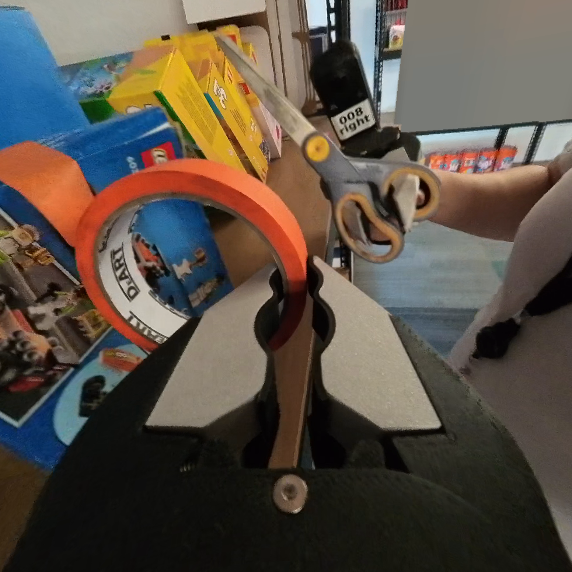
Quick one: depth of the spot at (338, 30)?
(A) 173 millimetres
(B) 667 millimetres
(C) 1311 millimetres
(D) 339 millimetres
(B)
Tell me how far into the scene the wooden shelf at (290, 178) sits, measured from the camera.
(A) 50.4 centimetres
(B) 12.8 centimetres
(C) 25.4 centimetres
(A)
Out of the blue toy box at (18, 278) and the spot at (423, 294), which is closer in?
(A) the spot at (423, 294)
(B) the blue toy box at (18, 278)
(B)
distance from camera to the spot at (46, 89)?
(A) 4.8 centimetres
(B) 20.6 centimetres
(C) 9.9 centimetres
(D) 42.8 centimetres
(B)
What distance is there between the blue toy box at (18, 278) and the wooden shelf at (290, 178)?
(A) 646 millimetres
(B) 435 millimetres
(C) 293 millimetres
(B)
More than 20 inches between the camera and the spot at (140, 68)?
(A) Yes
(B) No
(B)
